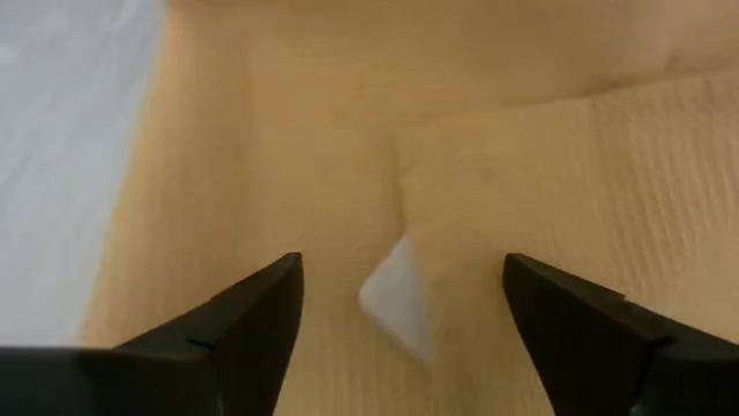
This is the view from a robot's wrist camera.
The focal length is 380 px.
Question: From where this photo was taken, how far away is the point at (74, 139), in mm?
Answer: Roughly 117 mm from the viewpoint.

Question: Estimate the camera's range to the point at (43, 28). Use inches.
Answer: Looks like 4.7 in.

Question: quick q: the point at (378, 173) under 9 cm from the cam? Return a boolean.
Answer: False

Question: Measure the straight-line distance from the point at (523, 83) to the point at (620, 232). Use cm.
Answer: Roughly 5.6 cm in a straight line.

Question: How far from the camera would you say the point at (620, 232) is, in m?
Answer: That's 0.116 m.

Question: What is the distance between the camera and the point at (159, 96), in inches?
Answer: Depth: 4.6 in.

